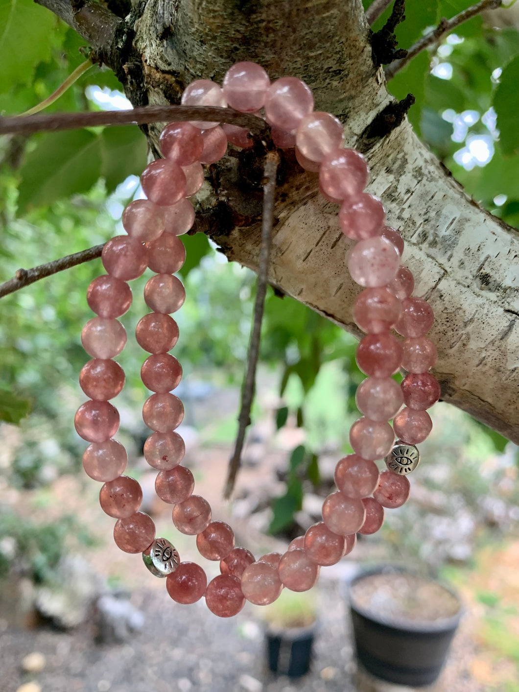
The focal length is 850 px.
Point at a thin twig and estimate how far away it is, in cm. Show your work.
Location: (257, 318)
Endpoints: (227, 497), (274, 152)
Apparent size = sqrt((274 - 227)^2 + (497 - 152)^2) = 348 px
True size: about 4.1 cm
Depth = focal length * true size / apparent size = 850 * 4.1 / 348 = 10.0 cm
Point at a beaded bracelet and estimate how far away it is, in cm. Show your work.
Location: (166, 369)
Endpoints: (232, 614), (261, 70)
Apparent size = sqrt((261 - 232)^2 + (614 - 70)^2) = 545 px
True size: about 8.1 cm
Depth = focal length * true size / apparent size = 850 * 8.1 / 545 = 12.6 cm
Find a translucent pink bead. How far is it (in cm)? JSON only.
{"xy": [288, 103], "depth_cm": 10.9}
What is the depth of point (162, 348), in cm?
13.5
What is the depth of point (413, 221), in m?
0.13
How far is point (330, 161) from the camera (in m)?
0.11
